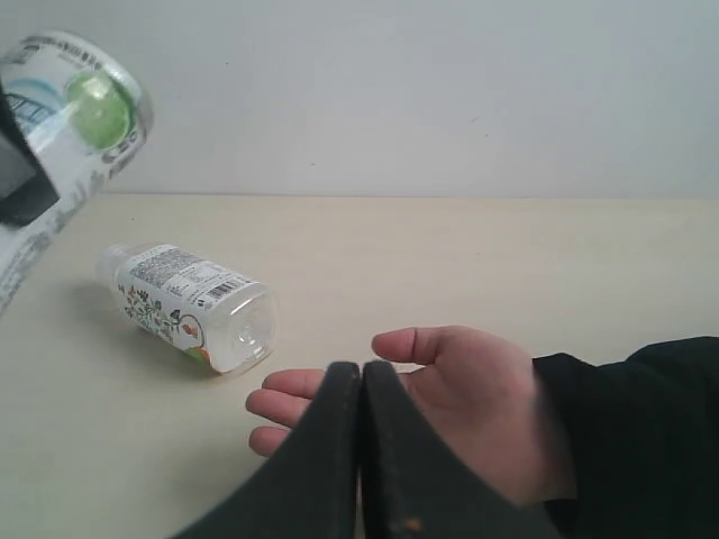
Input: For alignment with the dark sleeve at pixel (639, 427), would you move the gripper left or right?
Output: Right, no doubt.
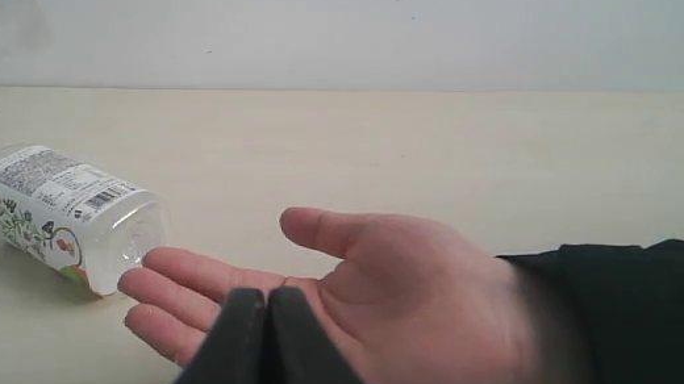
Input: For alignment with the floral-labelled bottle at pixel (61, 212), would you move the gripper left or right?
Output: Left, no doubt.
